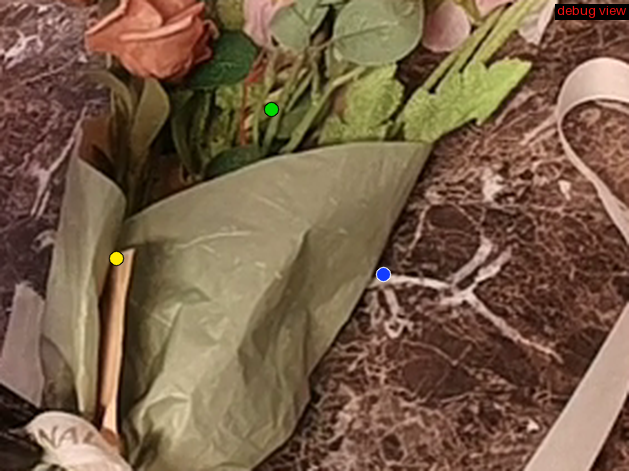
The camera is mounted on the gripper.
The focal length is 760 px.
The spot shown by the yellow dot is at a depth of 27 centimetres.
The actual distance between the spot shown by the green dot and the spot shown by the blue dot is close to 8 centimetres.
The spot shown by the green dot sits 32 centimetres from the camera.
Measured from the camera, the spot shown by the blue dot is 31 centimetres away.
